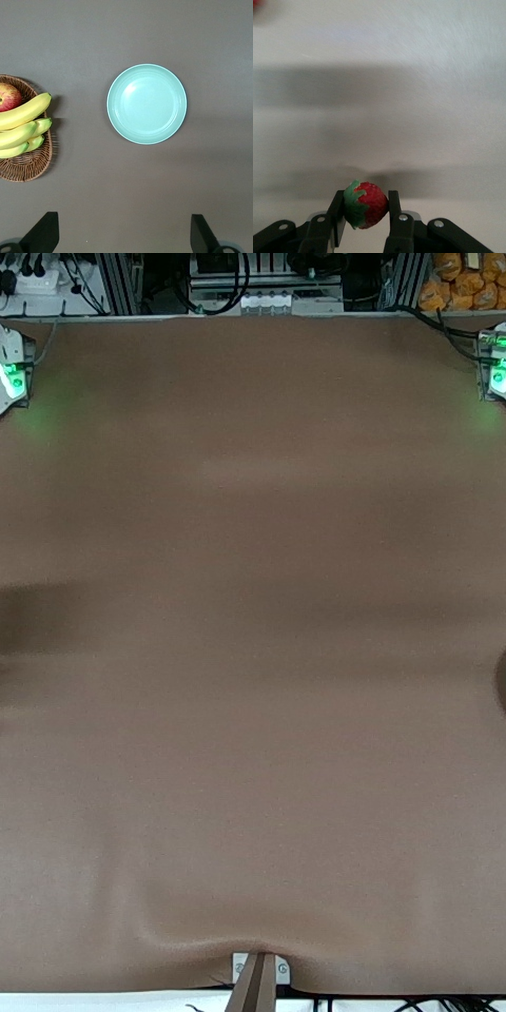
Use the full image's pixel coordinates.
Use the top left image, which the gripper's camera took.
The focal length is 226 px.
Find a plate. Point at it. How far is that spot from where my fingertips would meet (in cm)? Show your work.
Where the fingertips would meet: pixel (125, 226), depth: about 16.4 cm
Plate: pixel (147, 104), depth: about 57.6 cm
Ahead = object depth - fingertip depth = 57.6 - 16.4 = 41.2 cm
Right of the fingertips: about 3.0 cm
Down from the fingertips: about -15.8 cm
Total distance = sqrt(ahead^2 + right^2 + down^2) = sqrt(41.2^2 + 3.0^2 + (-15.8)^2) = 44.2 cm
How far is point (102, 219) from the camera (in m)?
0.658
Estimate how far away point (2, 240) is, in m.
0.683
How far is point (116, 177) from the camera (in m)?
0.628
